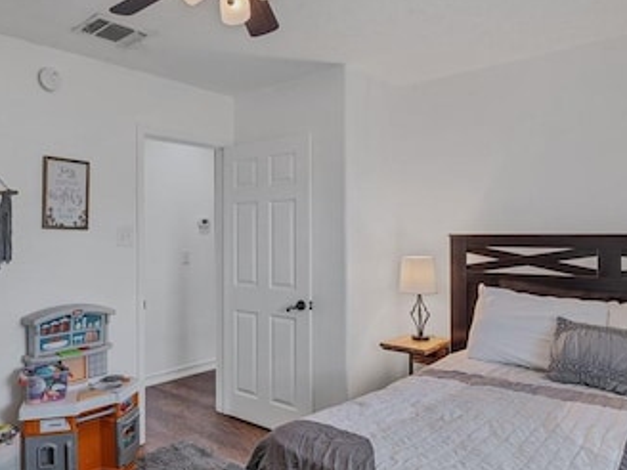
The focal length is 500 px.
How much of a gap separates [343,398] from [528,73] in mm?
2284

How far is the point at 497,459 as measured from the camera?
1660 mm

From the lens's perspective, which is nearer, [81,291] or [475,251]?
[81,291]

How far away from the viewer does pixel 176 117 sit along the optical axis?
11.0 feet

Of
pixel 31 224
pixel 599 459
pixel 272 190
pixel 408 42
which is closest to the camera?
pixel 599 459

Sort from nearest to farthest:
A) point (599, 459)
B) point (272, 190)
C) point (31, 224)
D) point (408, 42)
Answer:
point (599, 459) → point (31, 224) → point (408, 42) → point (272, 190)

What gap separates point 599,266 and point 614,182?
474 millimetres

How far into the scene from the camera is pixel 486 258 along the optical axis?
138 inches

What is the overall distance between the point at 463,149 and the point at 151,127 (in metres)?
2.08

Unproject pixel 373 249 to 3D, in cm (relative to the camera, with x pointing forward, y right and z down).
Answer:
(352, 36, 10)

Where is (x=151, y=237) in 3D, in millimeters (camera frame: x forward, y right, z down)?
(4495, -1519, 25)

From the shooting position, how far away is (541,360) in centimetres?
282

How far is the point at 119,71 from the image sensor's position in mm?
2983

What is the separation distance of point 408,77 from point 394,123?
1.03 ft

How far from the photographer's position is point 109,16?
2.31 metres

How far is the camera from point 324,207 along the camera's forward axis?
3.32m

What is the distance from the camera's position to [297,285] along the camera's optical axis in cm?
340

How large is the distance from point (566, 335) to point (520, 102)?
1.49 metres

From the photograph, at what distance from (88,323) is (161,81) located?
166 centimetres

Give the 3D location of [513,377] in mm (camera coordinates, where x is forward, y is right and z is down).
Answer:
(2666, 917, 685)

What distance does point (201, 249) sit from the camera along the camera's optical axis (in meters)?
4.97

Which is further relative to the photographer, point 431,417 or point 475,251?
point 475,251

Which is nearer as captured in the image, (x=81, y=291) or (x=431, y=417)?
(x=431, y=417)
